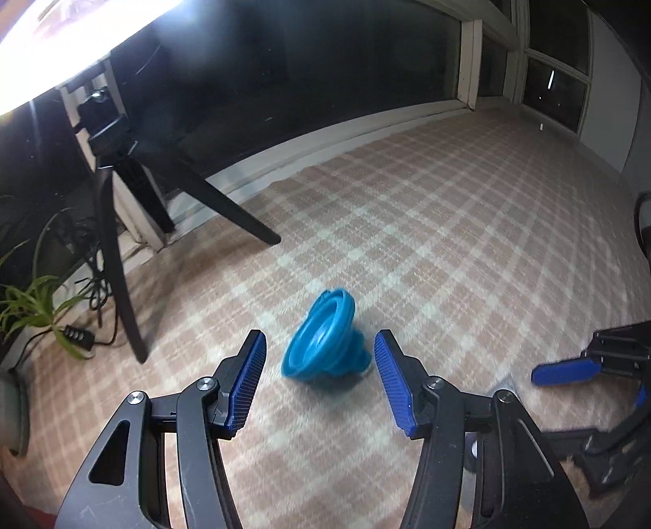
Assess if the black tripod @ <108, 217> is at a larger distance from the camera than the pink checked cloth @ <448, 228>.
nope

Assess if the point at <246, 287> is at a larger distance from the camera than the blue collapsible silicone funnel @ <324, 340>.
yep

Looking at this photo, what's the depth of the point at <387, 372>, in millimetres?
It's roughly 96 millimetres from the lens.

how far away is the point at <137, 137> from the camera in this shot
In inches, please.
I'd say 4.4 inches.

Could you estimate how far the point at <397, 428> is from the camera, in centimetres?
12.9 centimetres from the camera.

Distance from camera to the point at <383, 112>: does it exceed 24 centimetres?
yep

